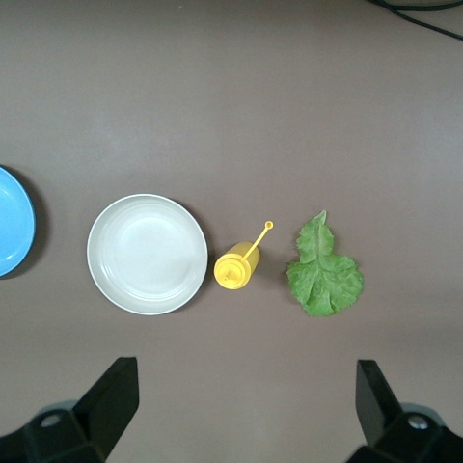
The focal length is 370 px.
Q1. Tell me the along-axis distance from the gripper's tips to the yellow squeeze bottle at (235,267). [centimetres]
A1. 30.2

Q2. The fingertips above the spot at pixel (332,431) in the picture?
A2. yes

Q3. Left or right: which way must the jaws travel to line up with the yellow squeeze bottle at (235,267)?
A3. left

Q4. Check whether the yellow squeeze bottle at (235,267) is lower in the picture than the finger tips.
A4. no

